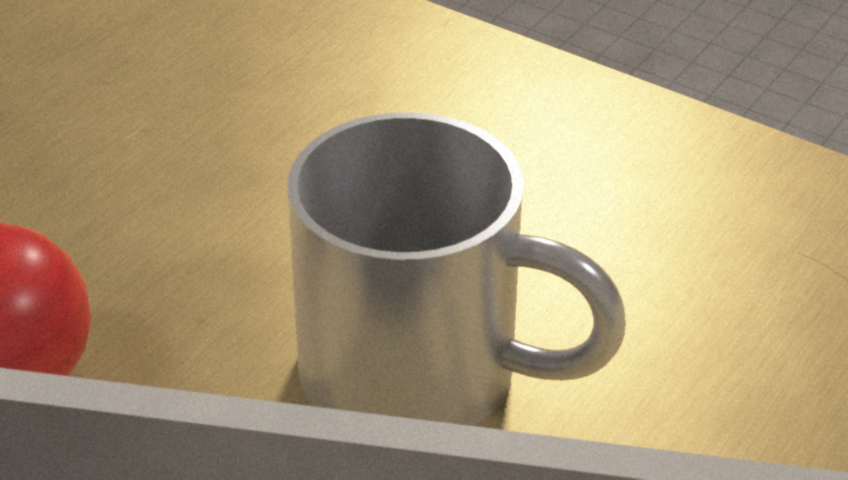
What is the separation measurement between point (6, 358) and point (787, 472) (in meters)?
0.233

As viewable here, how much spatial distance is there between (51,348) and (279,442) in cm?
11.3

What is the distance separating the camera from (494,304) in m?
0.506

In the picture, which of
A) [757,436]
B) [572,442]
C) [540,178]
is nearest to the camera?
[572,442]

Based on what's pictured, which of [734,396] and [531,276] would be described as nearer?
[734,396]

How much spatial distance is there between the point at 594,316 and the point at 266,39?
0.253m

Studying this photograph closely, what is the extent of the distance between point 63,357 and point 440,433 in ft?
0.479

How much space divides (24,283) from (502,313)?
0.475 ft

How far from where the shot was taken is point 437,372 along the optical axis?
509 mm

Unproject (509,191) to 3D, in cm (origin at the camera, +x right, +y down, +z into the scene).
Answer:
(2.6, -1.5, 51.4)

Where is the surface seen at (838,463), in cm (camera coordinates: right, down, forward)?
(12.9, 6.9, 52.2)

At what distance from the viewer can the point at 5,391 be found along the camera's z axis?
0.440 metres

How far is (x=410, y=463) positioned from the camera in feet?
1.404

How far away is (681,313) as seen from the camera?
0.574 meters

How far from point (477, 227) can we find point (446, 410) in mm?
63

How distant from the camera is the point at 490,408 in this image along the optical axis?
53.6 cm

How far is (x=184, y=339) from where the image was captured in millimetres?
563

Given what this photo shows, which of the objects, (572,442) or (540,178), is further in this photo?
(540,178)

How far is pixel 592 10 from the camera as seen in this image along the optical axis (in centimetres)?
210.4

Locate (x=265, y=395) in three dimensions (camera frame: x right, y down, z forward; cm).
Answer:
(-5.1, 5.0, 54.3)

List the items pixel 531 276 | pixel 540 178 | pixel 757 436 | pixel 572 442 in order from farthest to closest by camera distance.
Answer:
1. pixel 540 178
2. pixel 531 276
3. pixel 757 436
4. pixel 572 442

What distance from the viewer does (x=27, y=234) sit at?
524 mm

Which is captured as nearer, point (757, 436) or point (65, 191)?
point (757, 436)
